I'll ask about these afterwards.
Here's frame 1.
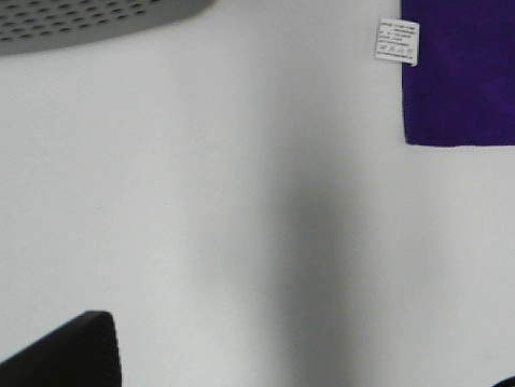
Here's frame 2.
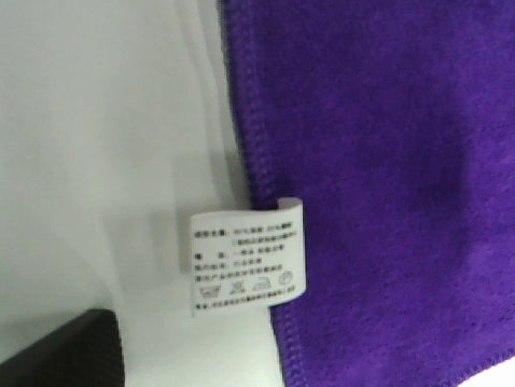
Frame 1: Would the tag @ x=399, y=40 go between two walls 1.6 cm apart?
No
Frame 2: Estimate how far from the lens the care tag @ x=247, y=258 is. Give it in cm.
11.9
